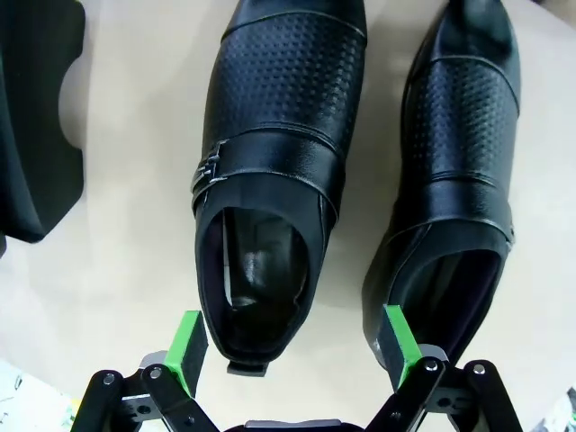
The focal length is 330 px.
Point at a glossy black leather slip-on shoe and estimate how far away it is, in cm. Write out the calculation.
Location: (289, 71)
Edges: (198, 168), (340, 194)
Apparent span = √((340 − 198)² + (194 − 168)²) = 144 px
Actual span ≈ 7.4 cm
Depth = focal length × actual span / apparent span = 330 × 7.4 / 144 = 17.0 cm
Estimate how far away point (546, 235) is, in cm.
23.2
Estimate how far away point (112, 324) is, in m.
0.303
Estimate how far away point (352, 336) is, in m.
0.284
